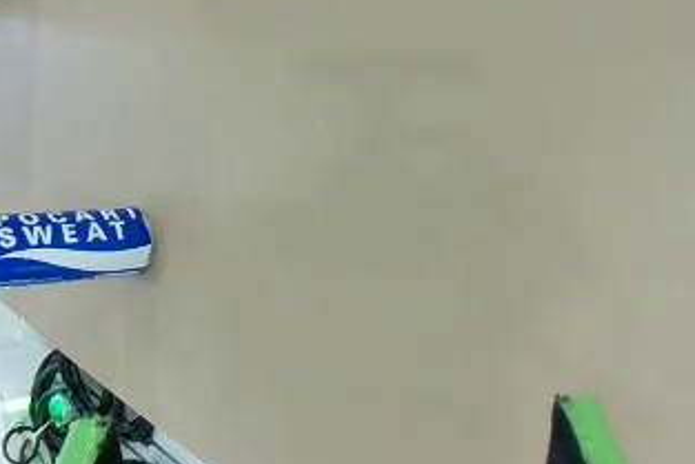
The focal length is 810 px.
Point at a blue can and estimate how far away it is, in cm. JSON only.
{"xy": [58, 247], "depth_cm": 50.6}
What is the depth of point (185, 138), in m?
0.529
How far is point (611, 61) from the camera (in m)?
0.279
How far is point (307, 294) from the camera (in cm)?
42.7
